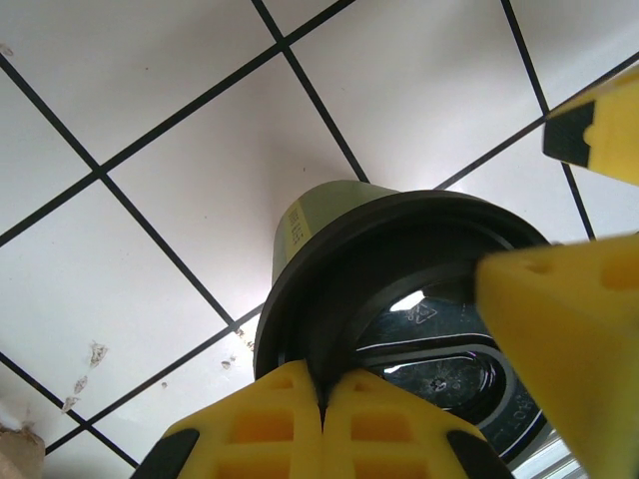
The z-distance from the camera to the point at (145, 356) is 20.9 centimeters.
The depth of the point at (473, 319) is 9.3 centimeters.
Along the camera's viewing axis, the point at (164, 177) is 18.2 centimeters out.
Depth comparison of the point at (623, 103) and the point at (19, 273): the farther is the point at (19, 273).
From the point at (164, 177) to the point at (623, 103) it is 17.8 centimeters.
